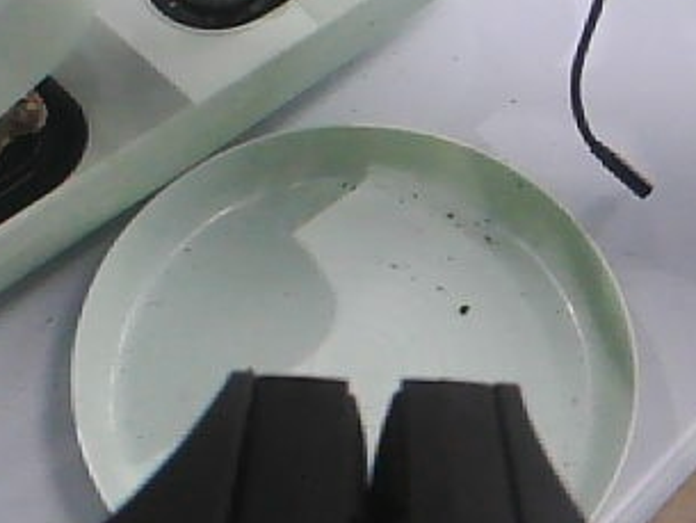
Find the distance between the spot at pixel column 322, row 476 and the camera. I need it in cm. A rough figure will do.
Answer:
10
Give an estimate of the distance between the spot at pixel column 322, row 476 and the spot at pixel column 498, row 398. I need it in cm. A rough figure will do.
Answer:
2
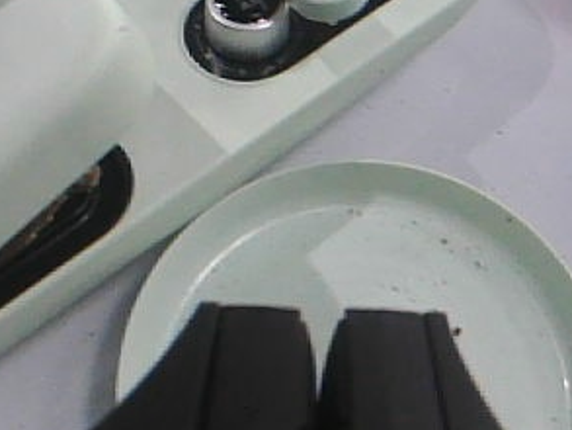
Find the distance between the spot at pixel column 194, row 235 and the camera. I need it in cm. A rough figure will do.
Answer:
39
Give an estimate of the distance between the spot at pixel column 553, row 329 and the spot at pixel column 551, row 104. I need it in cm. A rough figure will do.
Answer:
12
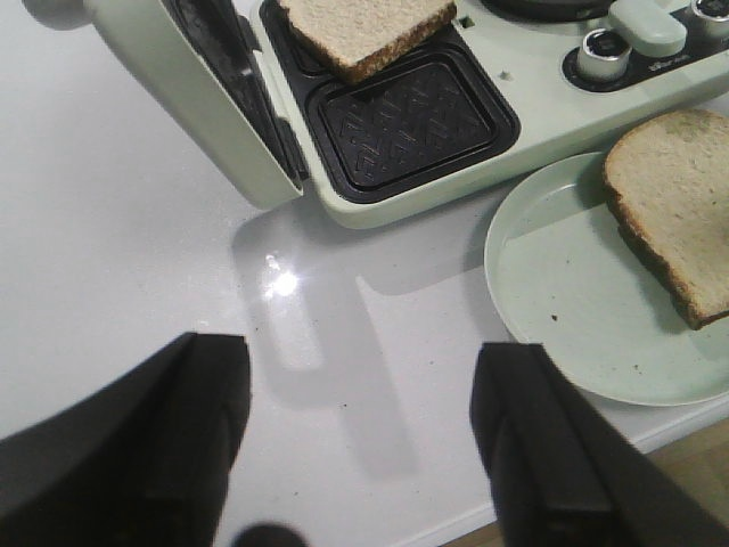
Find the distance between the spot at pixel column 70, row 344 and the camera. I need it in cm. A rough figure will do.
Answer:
41
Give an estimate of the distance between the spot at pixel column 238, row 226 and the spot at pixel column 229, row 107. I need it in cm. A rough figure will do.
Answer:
20
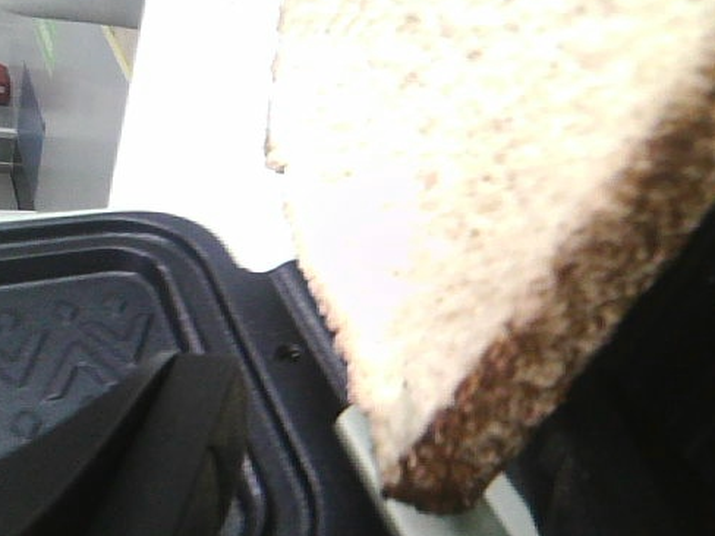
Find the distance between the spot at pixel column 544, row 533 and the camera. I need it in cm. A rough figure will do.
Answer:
10
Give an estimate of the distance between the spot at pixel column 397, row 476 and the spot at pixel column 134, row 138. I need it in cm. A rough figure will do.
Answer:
50
